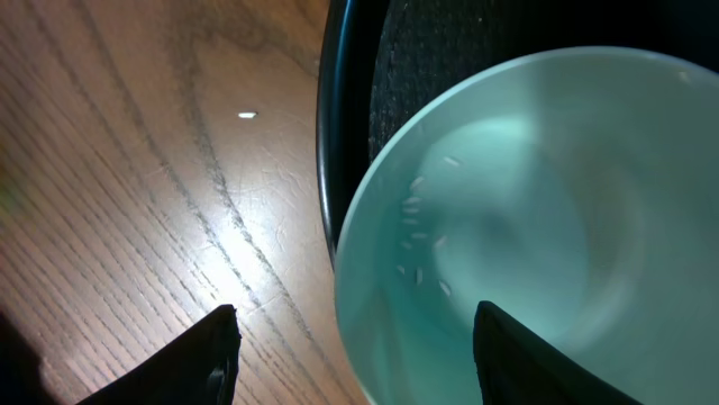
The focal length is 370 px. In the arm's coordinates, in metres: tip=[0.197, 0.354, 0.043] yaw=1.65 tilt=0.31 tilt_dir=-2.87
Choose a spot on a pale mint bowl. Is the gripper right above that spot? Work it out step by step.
Pale mint bowl: pixel (535, 206)
Going straight down, the gripper lands at: (357, 319)
Offset right in the picture ≈ 0.063 m
Offset up in the picture ≈ 0.028 m
Picture right, in the arm's axes = (cos(yaw), sin(yaw)) = (cos(1.65), sin(1.65)) = (-0.079, 0.997)
Picture up, in the arm's axes = (-sin(yaw), cos(yaw)) = (-0.997, -0.079)
Move = offset right * picture right + offset up * picture up = 0.063 * (-0.079, 0.997) + 0.028 * (-0.997, -0.079) = (-0.033, 0.061) m
Target = tip + move = (0.197, 0.354) + (-0.033, 0.061) = (0.164, 0.415) m
Distance to move = sqrt((-0.033)^2 + 0.061^2) = 0.069 m
Lined up (within 0.02 m)? 0.069 >= 0.02, so no
